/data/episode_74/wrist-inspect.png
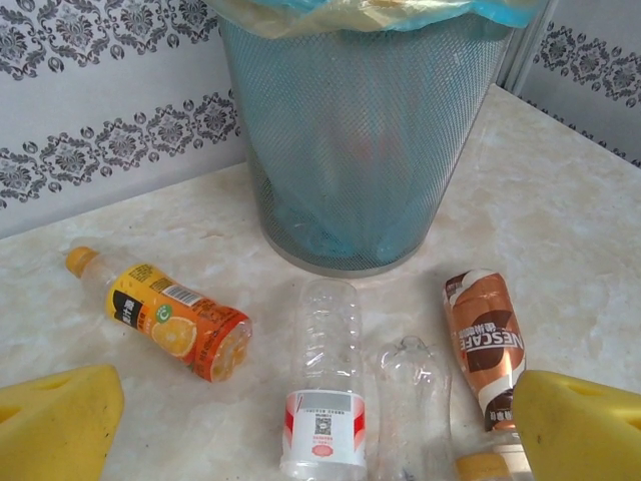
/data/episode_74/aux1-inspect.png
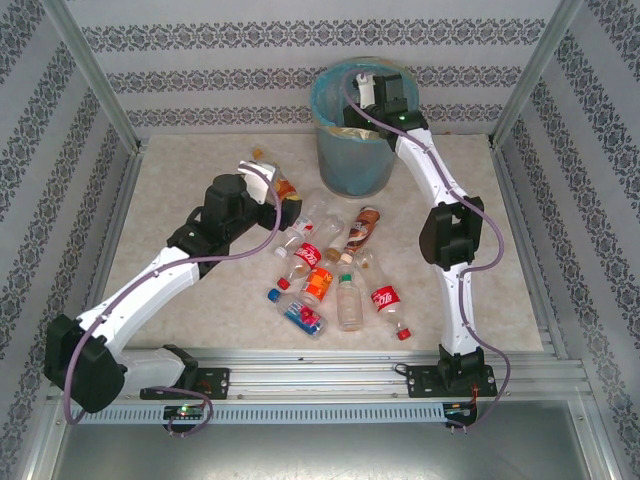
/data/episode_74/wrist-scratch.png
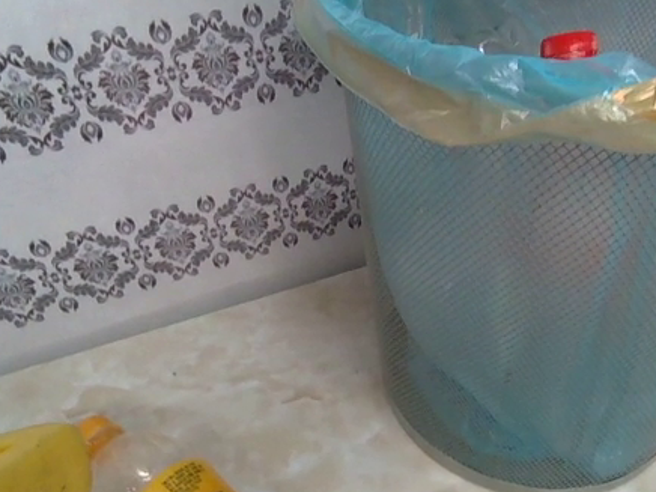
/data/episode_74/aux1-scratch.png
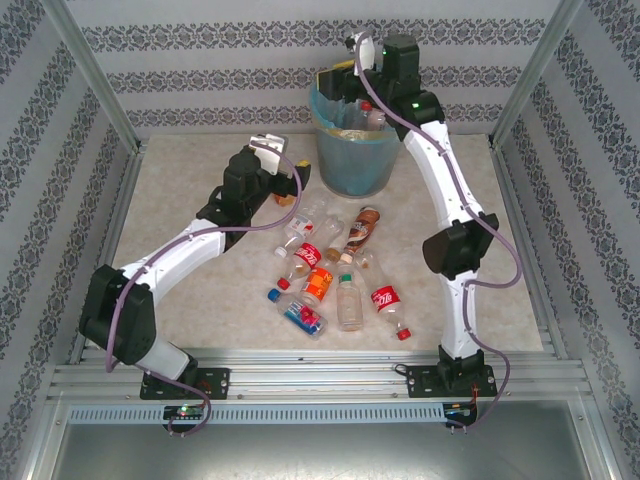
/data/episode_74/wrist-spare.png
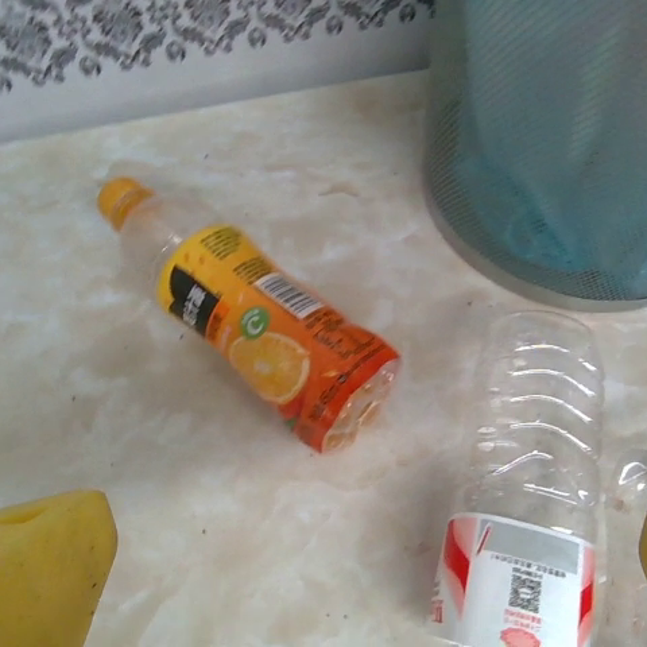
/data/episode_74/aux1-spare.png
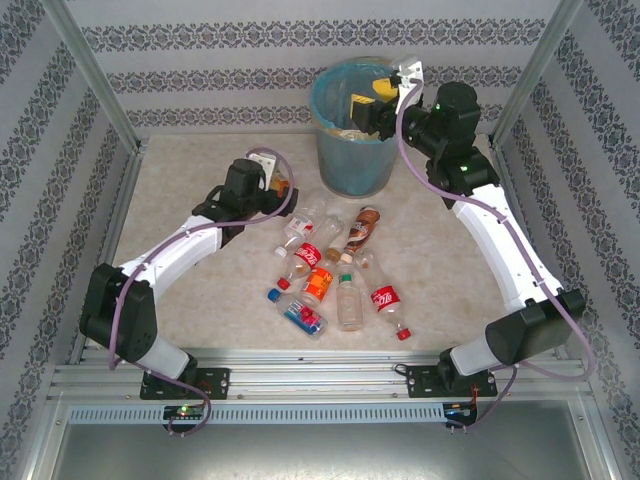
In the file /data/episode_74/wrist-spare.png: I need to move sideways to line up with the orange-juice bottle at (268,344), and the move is 2.0 in to the left.
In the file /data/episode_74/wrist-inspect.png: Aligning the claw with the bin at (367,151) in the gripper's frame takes 1.5 in to the right and 0.0 in up.
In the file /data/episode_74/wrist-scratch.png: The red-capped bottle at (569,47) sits 11.4 in from the gripper's fingertips.
